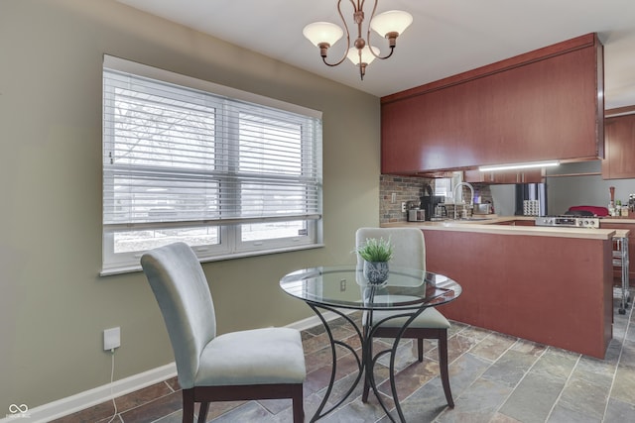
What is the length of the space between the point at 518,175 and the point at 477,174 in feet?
3.11

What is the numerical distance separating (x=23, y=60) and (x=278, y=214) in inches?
72.2

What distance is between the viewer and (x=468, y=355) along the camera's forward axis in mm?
2455

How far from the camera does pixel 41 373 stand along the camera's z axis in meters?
1.74

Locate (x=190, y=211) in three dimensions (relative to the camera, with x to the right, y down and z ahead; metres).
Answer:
(-0.89, 0.00, 2.30)

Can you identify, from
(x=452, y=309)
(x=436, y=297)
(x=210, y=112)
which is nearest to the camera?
(x=436, y=297)

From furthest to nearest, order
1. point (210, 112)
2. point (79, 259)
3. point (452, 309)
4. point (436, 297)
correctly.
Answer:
point (452, 309) → point (210, 112) → point (79, 259) → point (436, 297)

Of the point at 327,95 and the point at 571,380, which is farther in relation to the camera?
the point at 327,95

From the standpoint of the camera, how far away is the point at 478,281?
9.83ft

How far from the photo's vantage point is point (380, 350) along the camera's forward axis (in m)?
2.49

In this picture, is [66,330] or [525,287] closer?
[66,330]

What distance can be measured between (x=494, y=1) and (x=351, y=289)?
1915 mm

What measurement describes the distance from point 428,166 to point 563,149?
1.17 m

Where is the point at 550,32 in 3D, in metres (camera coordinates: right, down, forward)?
(1.66, -1.28, 2.34)

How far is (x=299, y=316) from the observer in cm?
299

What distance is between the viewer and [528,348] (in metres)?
2.57

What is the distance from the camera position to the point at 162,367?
85.0 inches

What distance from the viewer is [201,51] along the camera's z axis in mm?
2352

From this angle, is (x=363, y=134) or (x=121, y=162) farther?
(x=363, y=134)

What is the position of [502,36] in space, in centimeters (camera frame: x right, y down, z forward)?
(135, -128, 240)

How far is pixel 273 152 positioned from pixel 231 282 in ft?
3.70

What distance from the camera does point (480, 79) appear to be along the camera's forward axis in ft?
9.80

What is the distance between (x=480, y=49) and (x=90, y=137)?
9.28 ft
